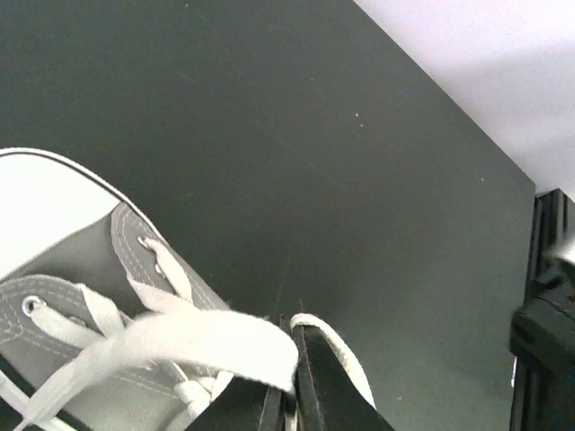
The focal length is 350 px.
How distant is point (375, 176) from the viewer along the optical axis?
0.347m

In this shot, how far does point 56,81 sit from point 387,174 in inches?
11.32

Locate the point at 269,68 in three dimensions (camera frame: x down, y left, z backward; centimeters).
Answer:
(-14.5, 1.8, -34.2)

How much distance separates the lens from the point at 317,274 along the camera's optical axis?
0.848ft

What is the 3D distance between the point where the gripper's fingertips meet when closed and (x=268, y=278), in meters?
0.142

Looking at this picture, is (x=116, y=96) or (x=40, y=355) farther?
(x=116, y=96)

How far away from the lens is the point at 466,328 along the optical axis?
1.023 feet

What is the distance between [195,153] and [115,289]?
134 millimetres

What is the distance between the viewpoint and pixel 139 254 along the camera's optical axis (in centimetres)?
15.2

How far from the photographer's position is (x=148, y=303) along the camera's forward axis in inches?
5.48

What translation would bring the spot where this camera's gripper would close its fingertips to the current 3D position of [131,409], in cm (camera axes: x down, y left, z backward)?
(4.8, 6.7, -5.2)

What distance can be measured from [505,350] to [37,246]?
372 millimetres

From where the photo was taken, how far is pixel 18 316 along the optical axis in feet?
0.437

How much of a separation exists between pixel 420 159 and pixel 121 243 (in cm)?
34.8

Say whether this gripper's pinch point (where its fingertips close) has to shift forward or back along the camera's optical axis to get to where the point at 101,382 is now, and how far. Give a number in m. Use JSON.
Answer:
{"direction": "forward", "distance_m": 0.048}

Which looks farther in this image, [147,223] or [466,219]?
[466,219]

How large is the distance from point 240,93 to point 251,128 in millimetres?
38

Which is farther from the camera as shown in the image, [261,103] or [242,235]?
[261,103]

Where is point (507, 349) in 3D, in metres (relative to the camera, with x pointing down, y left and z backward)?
(0.124, -0.205, -0.326)

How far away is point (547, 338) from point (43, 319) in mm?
176

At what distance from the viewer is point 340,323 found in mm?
248

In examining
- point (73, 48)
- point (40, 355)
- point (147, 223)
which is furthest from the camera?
point (73, 48)

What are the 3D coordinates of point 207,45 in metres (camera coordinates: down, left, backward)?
(-0.155, 0.072, -0.314)

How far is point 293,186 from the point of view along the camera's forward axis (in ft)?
0.941

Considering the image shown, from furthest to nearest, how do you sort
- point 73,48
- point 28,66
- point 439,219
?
point 439,219 > point 73,48 > point 28,66

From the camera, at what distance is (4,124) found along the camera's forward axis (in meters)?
0.198

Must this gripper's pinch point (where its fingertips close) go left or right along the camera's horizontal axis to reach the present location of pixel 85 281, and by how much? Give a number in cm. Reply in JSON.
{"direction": "left", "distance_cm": 8.2}
